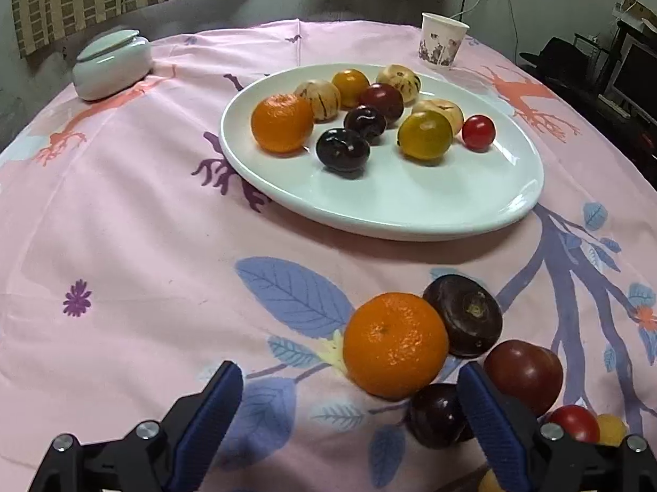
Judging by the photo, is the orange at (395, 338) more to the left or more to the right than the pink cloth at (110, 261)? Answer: Right
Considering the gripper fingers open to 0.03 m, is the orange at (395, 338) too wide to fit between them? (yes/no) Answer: Yes
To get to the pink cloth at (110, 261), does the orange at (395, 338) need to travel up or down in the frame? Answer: Up
